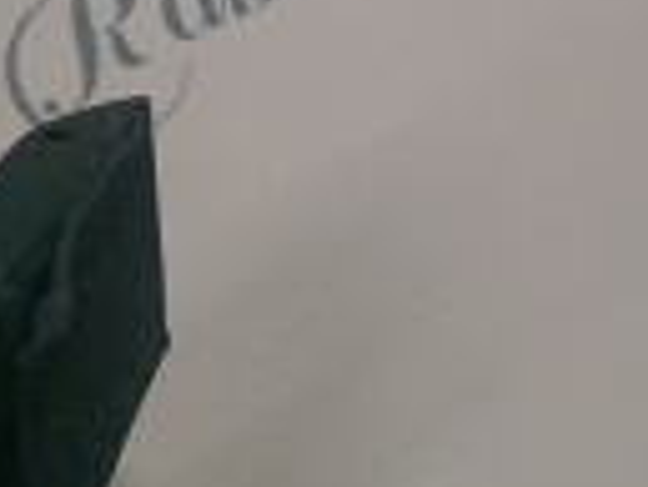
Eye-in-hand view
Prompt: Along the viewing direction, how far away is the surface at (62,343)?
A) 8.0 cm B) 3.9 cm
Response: A) 8.0 cm

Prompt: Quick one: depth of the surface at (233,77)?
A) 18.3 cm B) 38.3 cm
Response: A) 18.3 cm

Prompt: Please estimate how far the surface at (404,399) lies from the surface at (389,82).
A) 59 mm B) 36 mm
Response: A) 59 mm

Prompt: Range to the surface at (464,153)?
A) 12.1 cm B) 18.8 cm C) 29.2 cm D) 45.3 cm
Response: B) 18.8 cm

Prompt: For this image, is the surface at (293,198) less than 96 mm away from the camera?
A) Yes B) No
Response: B) No

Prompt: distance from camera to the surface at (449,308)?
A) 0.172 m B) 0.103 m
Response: A) 0.172 m

